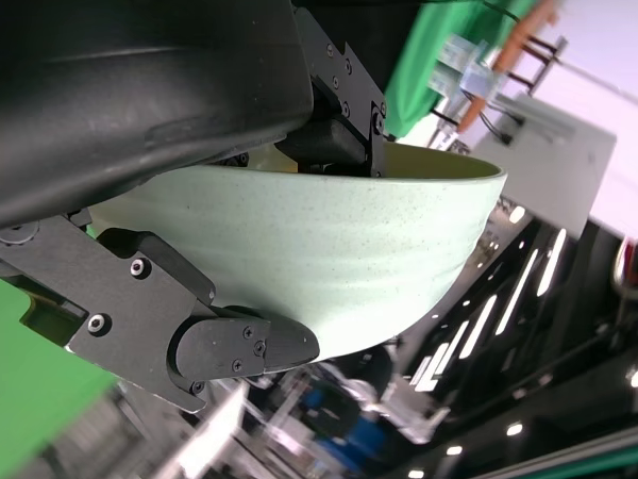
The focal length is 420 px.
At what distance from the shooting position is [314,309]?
123 mm

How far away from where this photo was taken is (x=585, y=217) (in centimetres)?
105.1

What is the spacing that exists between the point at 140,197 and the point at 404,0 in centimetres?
70.9

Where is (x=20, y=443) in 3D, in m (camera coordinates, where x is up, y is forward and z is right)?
(-0.251, 0.511, -0.367)

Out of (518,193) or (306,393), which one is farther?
(306,393)

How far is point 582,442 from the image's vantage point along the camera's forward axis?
3433 mm

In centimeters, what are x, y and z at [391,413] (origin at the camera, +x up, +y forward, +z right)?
(-101.2, 242.1, 42.4)

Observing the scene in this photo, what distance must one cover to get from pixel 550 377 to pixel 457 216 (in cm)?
506.4

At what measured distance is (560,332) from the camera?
4.531m

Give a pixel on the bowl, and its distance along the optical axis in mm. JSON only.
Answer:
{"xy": [347, 258], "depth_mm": 117}

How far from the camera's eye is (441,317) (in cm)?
539.5

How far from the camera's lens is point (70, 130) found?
0.053 meters

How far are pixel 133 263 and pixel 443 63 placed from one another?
791mm

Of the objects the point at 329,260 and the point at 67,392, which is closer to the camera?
the point at 329,260

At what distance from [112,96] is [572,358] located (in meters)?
5.056

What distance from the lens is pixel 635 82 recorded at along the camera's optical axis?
1.500 metres

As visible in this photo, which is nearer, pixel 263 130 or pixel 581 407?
pixel 263 130

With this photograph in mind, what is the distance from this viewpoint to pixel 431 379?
5303 mm
